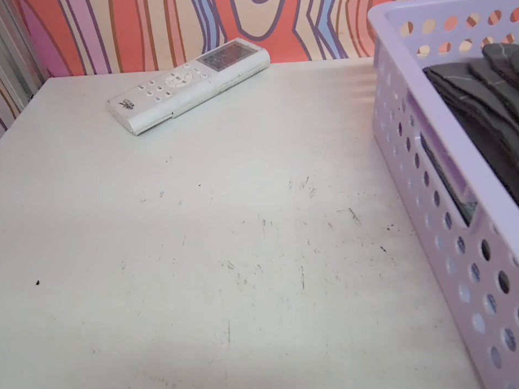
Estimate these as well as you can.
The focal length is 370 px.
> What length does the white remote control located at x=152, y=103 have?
around 15.6 cm
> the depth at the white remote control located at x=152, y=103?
around 32.5 cm
